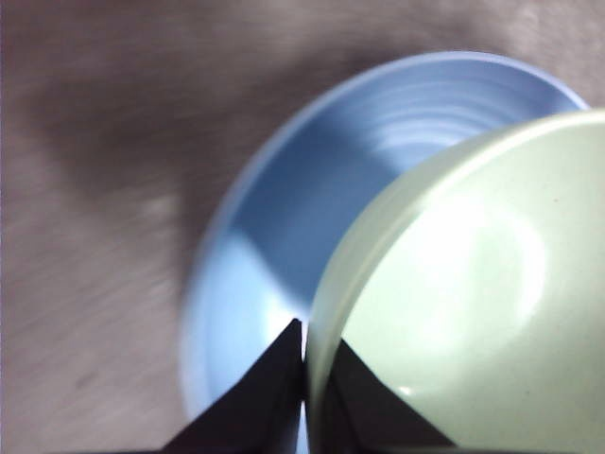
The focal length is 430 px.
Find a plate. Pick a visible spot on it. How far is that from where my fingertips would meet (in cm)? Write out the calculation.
Where the fingertips would meet: pixel (313, 330), depth ≈ 12.3 cm
Plate: pixel (284, 208), depth ≈ 16.3 cm
Forward = object depth - fingertip depth = 16.3 - 12.3 = 4.0 cm
Right of the fingertips ≈ -1.1 cm
Down from the fingertips ≈ -3.7 cm
Total distance = sqrt(forward^2 + right^2 + down^2) = sqrt(4.0^2 + (-1.1)^2 + (-3.7)^2) = 5.6 cm
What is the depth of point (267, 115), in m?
0.163
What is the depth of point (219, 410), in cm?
7.7
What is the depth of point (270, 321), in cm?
17.5
